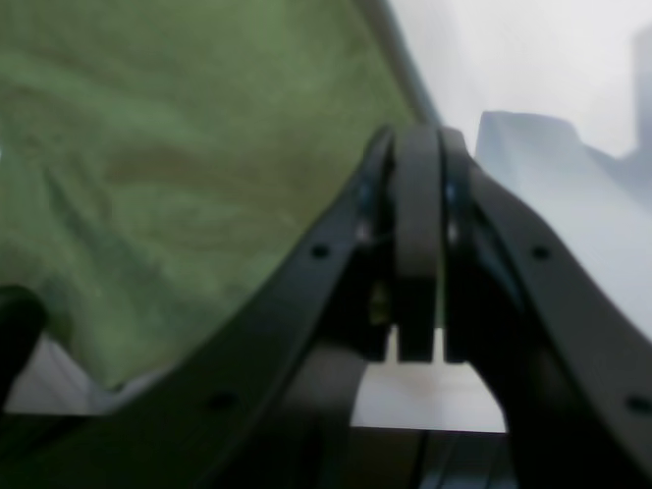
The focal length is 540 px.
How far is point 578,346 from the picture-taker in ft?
0.198

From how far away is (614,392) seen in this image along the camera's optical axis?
0.055m

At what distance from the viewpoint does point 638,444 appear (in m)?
0.049

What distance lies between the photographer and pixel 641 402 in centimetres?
5.4

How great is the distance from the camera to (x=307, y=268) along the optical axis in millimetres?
81

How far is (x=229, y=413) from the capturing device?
6.0 centimetres

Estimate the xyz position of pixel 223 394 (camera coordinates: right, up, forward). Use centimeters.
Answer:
(-1.1, -1.6, 6.2)

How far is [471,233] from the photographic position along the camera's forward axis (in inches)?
3.36

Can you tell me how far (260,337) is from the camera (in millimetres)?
70

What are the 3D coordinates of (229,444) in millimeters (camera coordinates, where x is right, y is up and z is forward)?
(-9, -19, 56)

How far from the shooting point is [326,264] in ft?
0.266
